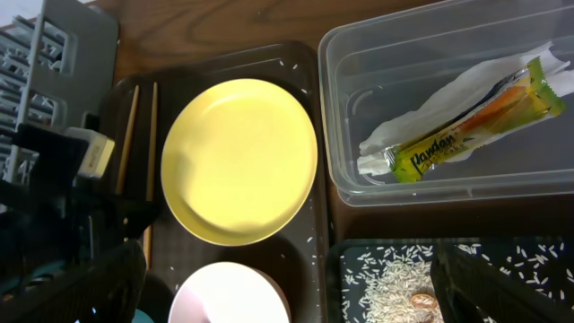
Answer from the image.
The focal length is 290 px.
Query: With respect to the white bowl seen at 228,294, is the green-and-yellow wrapper on the right or the left as seen in the photo?
A: left
B: right
Result: B: right
Query: To head to the plate seen at 239,153, should the white bowl seen at 228,294 move down or up in the image?
A: up
B: down
Result: A: up
Query: Left or right: which way does the green-and-yellow wrapper travel to reach the plate seen at 239,153 in this shot?
A: right
B: left
Result: B: left
